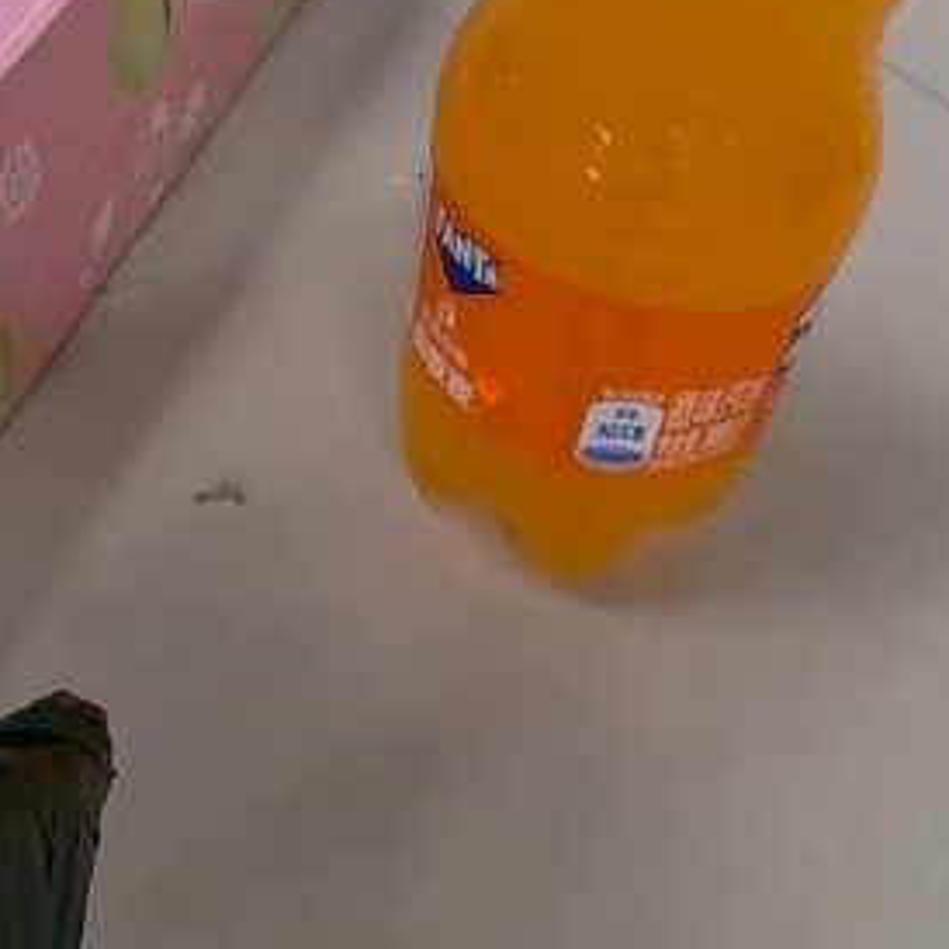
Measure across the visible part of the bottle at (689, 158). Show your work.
True size ≈ 5.5 cm
Opposite edges: (446, 60), (860, 227)
Size in pixels = √((860 − 446)² + (227 − 60)²) = 446 px
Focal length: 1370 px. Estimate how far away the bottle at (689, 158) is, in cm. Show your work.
Distance from the camera = focal length × true size ÷ size in pixels = 1370 × 5.5 ÷ 446 = 16.9 cm
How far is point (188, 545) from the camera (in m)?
0.205
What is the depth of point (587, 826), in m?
0.184
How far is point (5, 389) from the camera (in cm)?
20.5
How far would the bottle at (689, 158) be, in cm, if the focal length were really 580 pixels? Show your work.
Distance from the camera = focal length × true size ÷ size in pixels = 580 × 5.5 ÷ 446 = 7.2 cm
